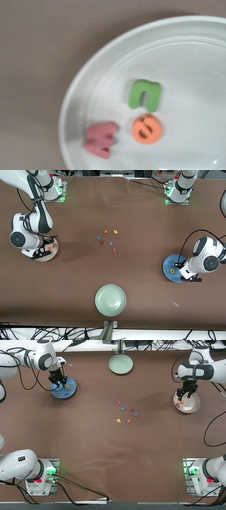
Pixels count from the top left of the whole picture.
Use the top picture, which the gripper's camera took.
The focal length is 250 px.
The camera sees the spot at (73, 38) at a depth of 7.8 in.
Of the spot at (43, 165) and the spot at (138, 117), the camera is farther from the spot at (43, 165).
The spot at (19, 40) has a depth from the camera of 8.0 in.
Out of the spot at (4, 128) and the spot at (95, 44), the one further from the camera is the spot at (4, 128).
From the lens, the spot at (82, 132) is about 8.5 in away.
